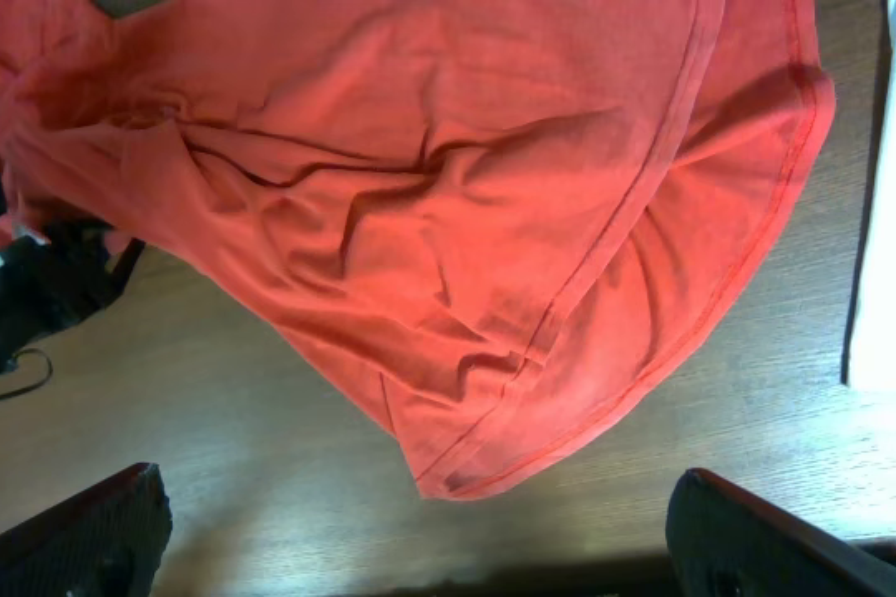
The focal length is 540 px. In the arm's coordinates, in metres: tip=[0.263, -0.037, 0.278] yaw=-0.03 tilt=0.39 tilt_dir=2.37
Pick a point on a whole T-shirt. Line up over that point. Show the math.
Whole T-shirt: at (480, 183)
Where the gripper would land: (541, 282)
Gap right in the picture ~ -0.041 m
Gap up in the picture ~ 0.064 m
Picture right, in the arm's axes = (cos(yaw), sin(yaw)) = (cos(-0.03), sin(-0.03)) = (1.000, -0.030)
Picture up, in the arm's axes = (-sin(yaw), cos(yaw)) = (0.030, 1.000)
Move = gap right * picture right + gap up * picture up = -0.041 * (1.000, -0.030) + 0.064 * (0.030, 1.000) = (-0.039, 0.065) m
Target = tip + move = (0.263, -0.037) + (-0.039, 0.065) = (0.224, 0.028) m
Length of the move = sqrt((-0.039)**2 + 0.065**2) = 0.076 m
Lined up before the move (within 0.02 m)? 0.076 >= 0.02, so no
